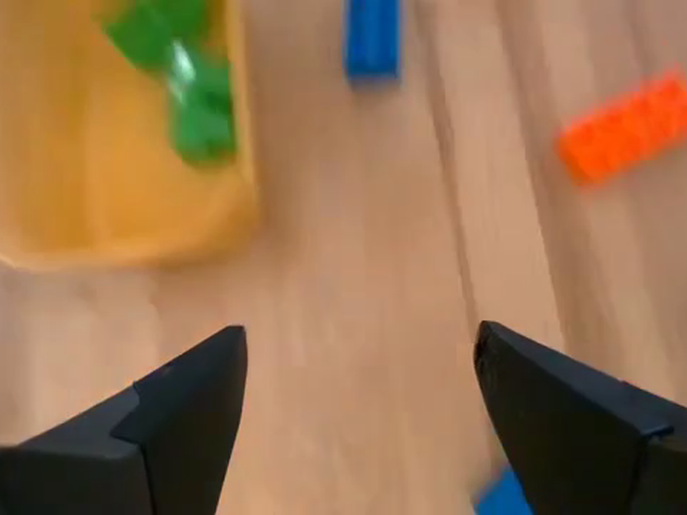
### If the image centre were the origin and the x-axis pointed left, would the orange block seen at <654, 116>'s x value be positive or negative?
negative

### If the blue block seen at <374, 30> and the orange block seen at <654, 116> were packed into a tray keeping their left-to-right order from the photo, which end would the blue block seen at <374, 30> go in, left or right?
left

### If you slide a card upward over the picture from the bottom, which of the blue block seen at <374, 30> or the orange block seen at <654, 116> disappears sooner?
the orange block

